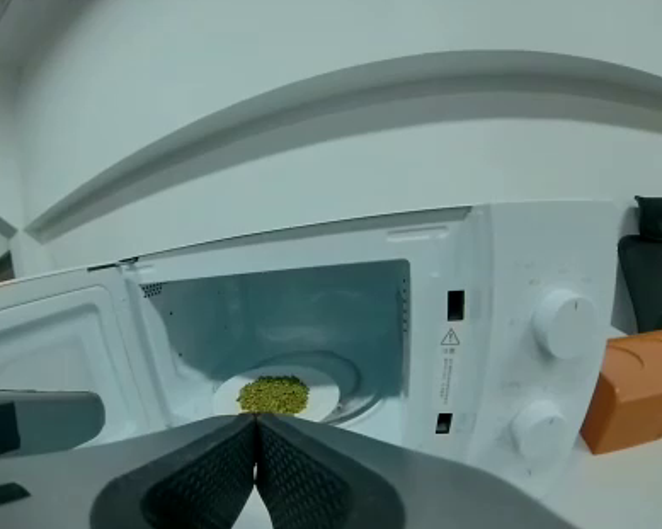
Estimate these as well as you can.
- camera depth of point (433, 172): 83.4 cm
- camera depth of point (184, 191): 98.5 cm
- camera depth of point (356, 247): 19.2 cm
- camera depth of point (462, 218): 17.7 cm
